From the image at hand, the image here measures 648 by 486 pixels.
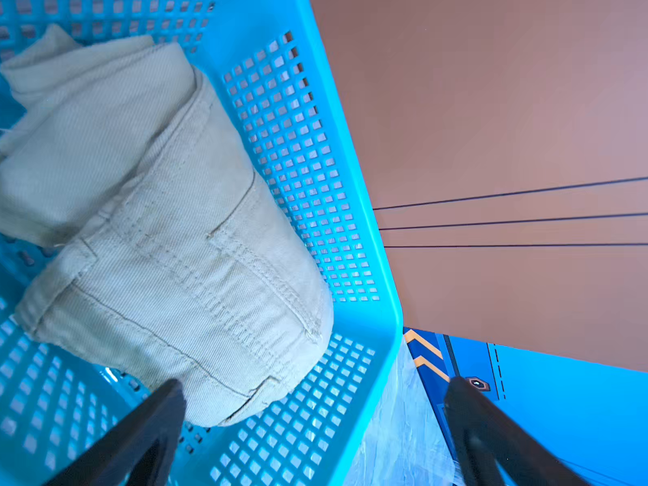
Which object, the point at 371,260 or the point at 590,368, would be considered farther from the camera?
the point at 590,368

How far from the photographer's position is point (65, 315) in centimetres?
14.5

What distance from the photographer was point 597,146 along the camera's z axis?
10.22 inches

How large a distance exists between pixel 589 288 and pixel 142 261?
1.533 feet

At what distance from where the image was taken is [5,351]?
12.5 cm

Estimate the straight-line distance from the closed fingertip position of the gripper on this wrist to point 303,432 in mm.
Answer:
178

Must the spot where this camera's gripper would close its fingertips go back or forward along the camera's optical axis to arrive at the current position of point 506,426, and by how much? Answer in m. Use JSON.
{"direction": "back", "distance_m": 0.021}

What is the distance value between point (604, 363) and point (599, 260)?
0.174 meters

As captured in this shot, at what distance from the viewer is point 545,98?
0.846ft

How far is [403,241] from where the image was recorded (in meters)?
0.449

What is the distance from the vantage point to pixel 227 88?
0.793 feet

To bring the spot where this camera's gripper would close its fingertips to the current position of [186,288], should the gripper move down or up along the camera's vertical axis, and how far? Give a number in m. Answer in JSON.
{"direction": "up", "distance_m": 0.022}

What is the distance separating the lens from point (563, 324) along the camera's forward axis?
1.277 ft

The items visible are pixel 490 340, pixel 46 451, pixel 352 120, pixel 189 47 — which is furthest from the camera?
pixel 490 340

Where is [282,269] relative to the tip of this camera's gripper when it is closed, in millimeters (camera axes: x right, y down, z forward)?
(-29, -31, 106)

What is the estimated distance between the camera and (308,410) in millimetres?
252

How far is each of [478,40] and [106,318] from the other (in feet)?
1.192

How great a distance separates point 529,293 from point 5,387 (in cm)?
50.4

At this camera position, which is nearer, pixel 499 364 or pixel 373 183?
pixel 373 183

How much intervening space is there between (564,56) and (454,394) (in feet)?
0.954

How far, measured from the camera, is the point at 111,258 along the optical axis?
0.144 m

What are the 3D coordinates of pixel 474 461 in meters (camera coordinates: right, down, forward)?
(0.046, 0.063, 0.086)

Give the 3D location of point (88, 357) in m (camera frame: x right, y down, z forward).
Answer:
(-0.139, 0.063, 0.157)

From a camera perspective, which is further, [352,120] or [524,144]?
[352,120]

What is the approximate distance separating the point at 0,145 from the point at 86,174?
0.039m

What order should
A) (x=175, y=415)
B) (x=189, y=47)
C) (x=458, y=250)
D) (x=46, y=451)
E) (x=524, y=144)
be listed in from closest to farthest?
(x=175, y=415), (x=46, y=451), (x=189, y=47), (x=524, y=144), (x=458, y=250)

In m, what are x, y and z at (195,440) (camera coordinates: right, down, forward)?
(-0.110, 0.157, 0.231)
